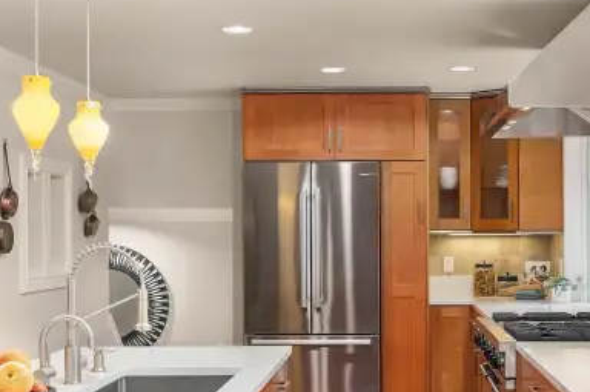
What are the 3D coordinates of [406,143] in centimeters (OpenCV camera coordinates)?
(76, -35, 675)

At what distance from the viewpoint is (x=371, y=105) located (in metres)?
6.80

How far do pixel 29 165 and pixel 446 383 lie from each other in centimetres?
310

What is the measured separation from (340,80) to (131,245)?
212 cm

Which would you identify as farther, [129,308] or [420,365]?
[129,308]

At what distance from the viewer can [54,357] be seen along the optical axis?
12.9ft

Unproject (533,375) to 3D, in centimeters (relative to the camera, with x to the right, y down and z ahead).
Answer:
(91, 68, 371)

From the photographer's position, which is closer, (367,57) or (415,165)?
(367,57)

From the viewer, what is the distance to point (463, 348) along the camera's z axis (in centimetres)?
681

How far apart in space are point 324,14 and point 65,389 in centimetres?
223

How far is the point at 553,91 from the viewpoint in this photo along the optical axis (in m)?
4.03

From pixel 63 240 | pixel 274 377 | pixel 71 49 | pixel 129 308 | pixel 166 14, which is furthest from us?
pixel 129 308

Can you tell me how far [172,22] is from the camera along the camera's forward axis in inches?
188

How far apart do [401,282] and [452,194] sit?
78cm

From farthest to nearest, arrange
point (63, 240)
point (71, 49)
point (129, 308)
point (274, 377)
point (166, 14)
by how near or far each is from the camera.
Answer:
point (129, 308), point (63, 240), point (71, 49), point (166, 14), point (274, 377)

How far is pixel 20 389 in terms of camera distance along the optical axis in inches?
95.4

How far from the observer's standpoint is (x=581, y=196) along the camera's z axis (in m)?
6.69

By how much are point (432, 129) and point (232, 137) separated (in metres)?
1.50

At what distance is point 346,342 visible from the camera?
664cm

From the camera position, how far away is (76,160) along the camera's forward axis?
22.7ft

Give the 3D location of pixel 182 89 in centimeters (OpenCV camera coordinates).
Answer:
(-78, -74, 706)

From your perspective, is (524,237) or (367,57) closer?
(367,57)

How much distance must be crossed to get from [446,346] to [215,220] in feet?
6.46
